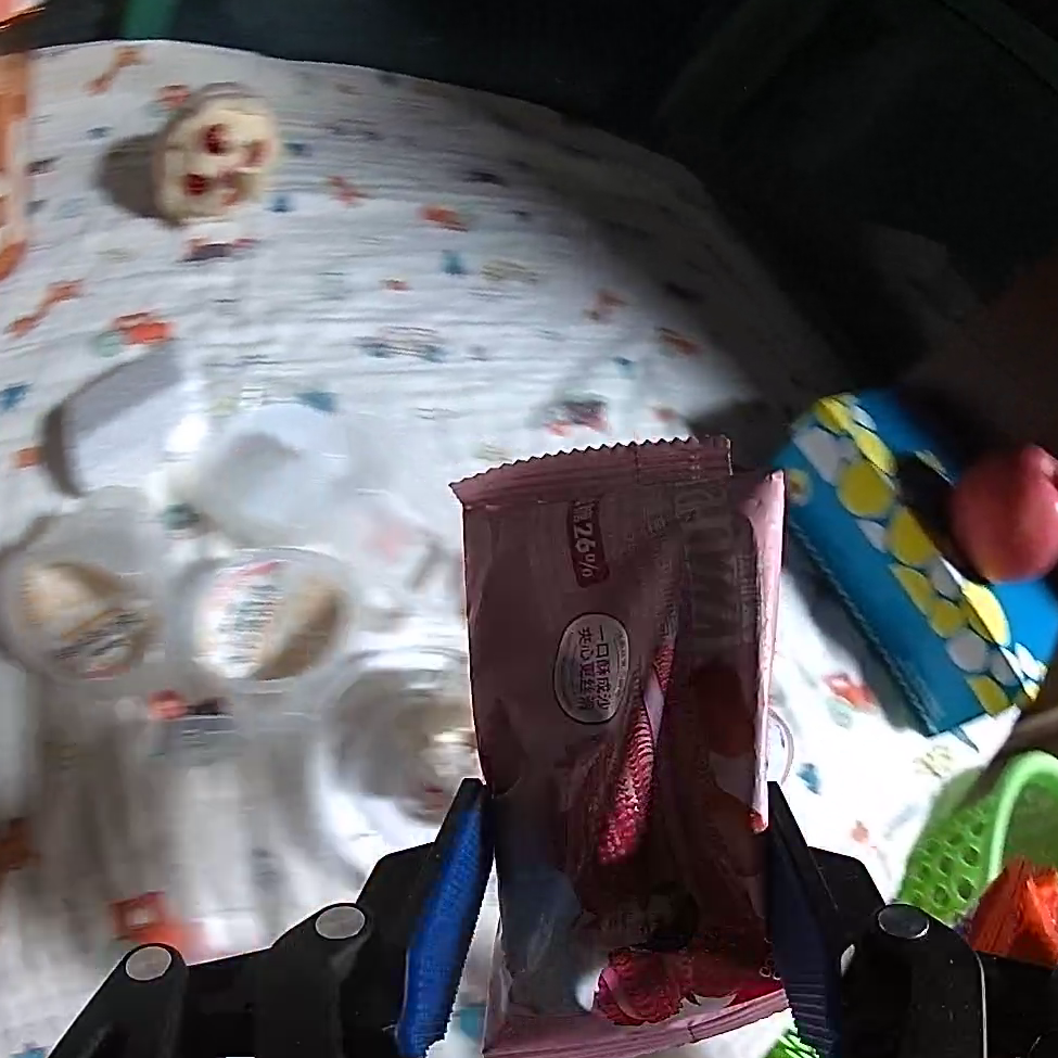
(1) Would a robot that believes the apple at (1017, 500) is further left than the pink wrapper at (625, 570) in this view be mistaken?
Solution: Yes
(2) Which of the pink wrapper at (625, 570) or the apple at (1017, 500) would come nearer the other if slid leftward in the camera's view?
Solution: The apple
